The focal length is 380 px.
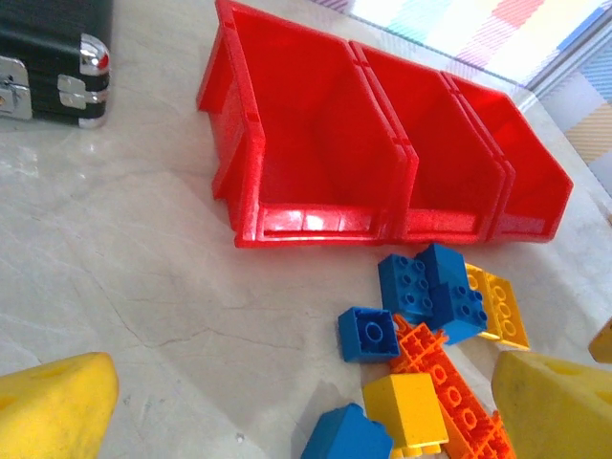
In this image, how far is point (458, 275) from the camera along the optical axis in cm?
29.9

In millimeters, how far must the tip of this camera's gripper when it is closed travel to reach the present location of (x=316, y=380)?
153

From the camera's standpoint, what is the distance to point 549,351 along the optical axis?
1.157ft

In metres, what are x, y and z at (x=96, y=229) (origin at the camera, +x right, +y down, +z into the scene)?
(-0.122, -0.001, 0.222)

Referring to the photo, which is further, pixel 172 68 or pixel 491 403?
pixel 172 68

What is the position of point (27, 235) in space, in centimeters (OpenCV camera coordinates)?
(-15.0, 0.3, 20.4)

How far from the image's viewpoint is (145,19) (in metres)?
0.349

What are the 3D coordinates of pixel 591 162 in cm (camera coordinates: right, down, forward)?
(58.4, -13.8, 74.5)

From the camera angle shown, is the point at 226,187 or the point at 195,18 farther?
the point at 195,18

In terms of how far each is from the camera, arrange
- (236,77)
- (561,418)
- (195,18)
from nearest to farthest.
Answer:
(561,418) → (236,77) → (195,18)

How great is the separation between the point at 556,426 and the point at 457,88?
1.244 feet

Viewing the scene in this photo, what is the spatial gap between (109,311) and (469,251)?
328 mm

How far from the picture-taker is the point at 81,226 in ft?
0.721

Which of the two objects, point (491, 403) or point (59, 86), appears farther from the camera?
point (491, 403)

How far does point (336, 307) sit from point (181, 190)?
13.8 centimetres

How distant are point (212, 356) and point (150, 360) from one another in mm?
34

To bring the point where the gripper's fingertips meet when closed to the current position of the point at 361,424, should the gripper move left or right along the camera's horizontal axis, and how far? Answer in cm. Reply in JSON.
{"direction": "right", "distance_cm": 3.2}

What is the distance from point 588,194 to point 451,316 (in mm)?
533

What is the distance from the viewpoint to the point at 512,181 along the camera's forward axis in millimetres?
331

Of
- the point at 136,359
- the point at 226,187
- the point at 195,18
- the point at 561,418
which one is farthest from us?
the point at 195,18

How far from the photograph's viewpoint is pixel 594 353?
0.307 meters

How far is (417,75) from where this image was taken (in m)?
0.379

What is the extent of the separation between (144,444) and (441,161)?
34.6cm

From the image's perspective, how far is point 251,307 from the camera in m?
0.241

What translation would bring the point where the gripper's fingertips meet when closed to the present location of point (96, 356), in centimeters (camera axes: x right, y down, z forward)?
(-4.8, -0.6, -0.7)

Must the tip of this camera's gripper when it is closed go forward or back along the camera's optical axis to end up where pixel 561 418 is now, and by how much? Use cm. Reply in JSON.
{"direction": "back", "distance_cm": 2.3}

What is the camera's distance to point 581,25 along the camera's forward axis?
72.9cm
